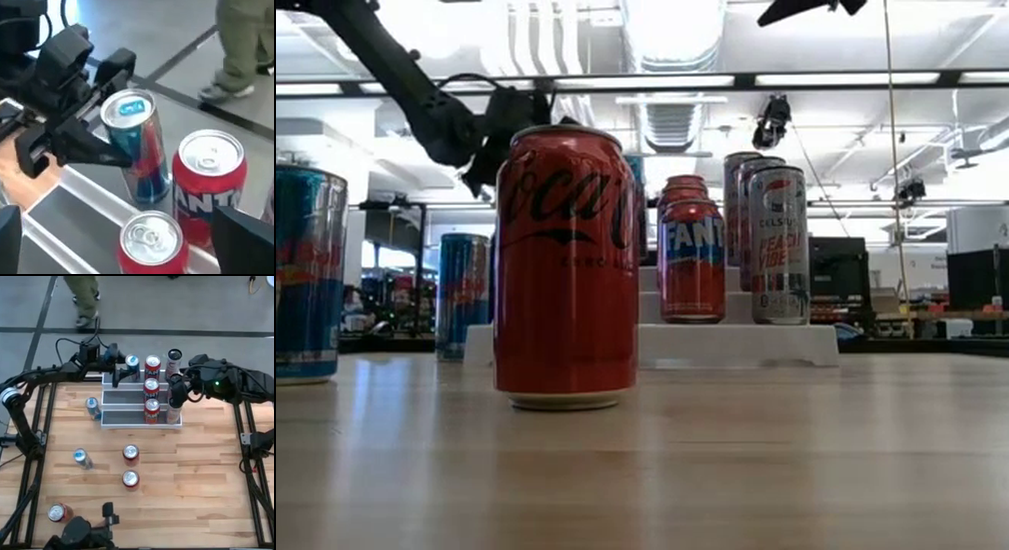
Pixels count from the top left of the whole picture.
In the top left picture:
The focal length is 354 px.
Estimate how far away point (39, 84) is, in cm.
36.7
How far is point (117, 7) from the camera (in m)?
2.863
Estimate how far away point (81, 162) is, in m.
0.367
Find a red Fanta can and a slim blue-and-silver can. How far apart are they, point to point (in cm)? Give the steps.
Red Fanta can: pixel (210, 184), depth ≈ 29.7 cm
Slim blue-and-silver can: pixel (131, 146), depth ≈ 33.2 cm
Gap across the image ≈ 7.2 cm
Depth gap = 33.2 - 29.7 = 3.5 cm
Distance = √(gap across the image² + depth gap²) = √(7.2² + 3.5²) = 8.0 cm
